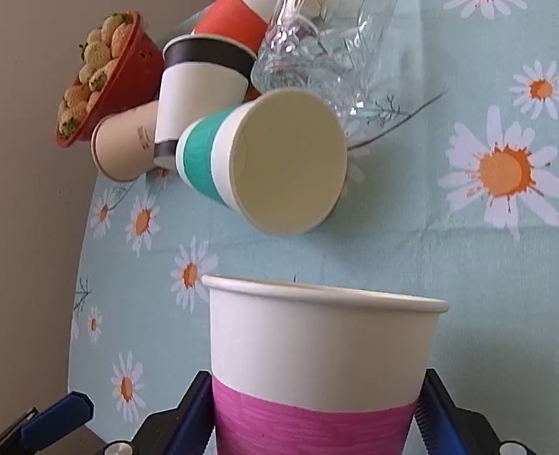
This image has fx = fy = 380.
Q1. Estimate the camera's range to the spot at pixel (215, 340). No need to be exact. Don't use digits.
A1. Ten centimetres.

Q2. Give the 3D distance separating the spot at pixel (517, 80) and the spot at pixel (224, 356). No need to be exact. Don't use digits.
A2. Nineteen centimetres.

Q3. The spot at pixel (517, 80) is how far from the camera? No need to be exact. Don't use digits.
A3. Sixteen centimetres.

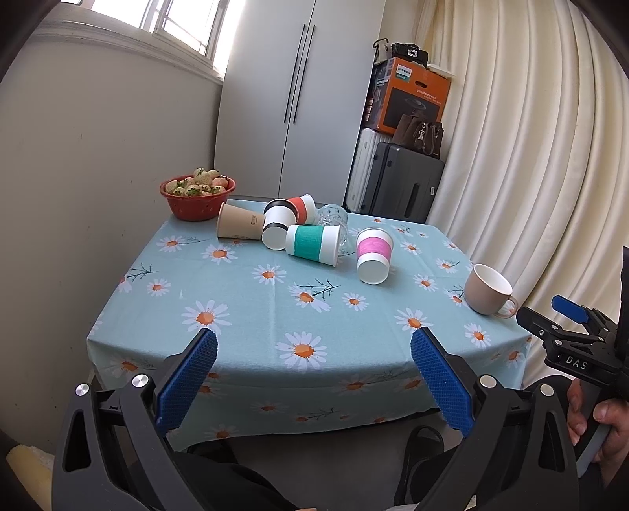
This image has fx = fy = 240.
Q4. Estimate the camera's range to the spot at pixel (261, 254). No need to be exact. Don't use digits.
A4. Forty-four centimetres.

Q5. Give the 3D distance separating the spot at pixel (493, 333) and the spot at pixel (219, 99). No need to be exact. Don't use digits.
A5. One hundred ninety-three centimetres.

Q6. The spot at pixel (282, 127) is how far from the camera? No need to be exact. Don't use digits.
A6. One hundred forty-nine centimetres.

